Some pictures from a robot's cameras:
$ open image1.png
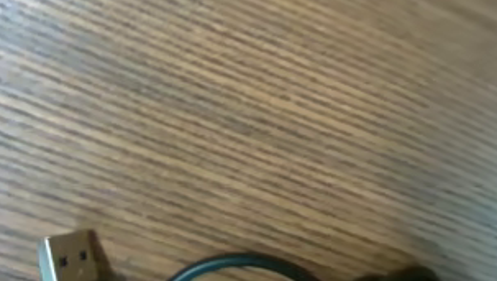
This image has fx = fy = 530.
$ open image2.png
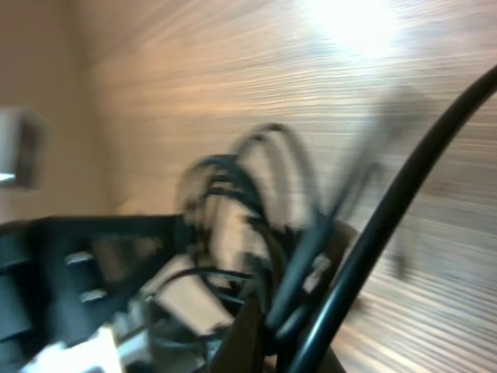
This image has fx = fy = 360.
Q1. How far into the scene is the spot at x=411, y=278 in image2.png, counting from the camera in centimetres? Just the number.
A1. 29.1

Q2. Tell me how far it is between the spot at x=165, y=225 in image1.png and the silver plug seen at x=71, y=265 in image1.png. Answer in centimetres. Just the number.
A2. 2.3

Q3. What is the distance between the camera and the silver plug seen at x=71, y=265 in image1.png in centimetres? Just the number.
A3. 12.9

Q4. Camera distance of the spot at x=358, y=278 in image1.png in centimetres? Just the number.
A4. 14.2

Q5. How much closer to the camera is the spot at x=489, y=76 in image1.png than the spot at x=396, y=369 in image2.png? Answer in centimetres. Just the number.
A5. 19.7

